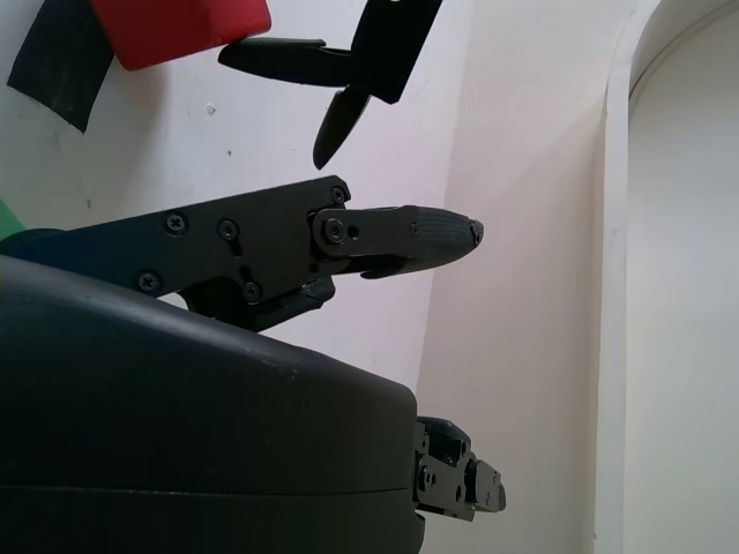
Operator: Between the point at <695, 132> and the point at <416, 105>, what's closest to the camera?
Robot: point at <416, 105>
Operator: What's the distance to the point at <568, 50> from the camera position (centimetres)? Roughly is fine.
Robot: 77
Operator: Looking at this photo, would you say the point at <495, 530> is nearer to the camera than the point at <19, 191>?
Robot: No.
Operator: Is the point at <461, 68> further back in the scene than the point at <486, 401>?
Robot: Yes.
